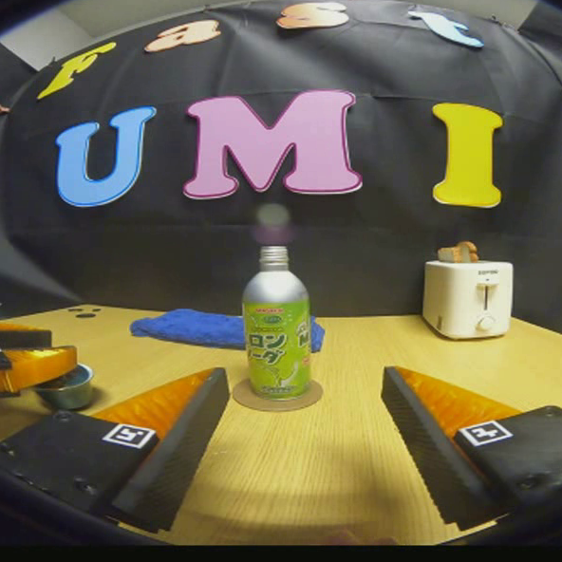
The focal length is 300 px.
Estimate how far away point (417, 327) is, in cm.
54.6
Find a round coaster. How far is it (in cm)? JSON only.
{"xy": [245, 396], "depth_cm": 29.3}
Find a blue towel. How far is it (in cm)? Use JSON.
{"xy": [194, 327], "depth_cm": 52.2}
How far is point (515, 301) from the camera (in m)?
0.581
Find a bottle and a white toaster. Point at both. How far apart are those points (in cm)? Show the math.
Bottle: pixel (274, 294), depth ~ 27.1 cm
White toaster: pixel (468, 287), depth ~ 41.9 cm
Gap across the image ~ 28.2 cm
Depth gap = 41.9 - 27.1 = 14.8 cm
Distance = sqrt(gap across the image**2 + depth gap**2) = sqrt(28.2**2 + 14.8**2) = 31.8 cm
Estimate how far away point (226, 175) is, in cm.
57.6
